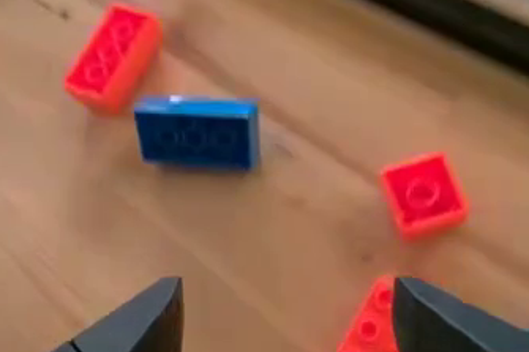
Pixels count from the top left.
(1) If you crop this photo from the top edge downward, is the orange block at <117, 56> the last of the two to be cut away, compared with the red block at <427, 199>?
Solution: no
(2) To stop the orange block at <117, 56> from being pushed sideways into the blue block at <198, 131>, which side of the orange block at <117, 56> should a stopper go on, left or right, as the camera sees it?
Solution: right
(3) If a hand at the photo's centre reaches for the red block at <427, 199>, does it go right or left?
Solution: right
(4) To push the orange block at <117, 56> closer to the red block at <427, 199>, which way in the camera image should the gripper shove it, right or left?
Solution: right
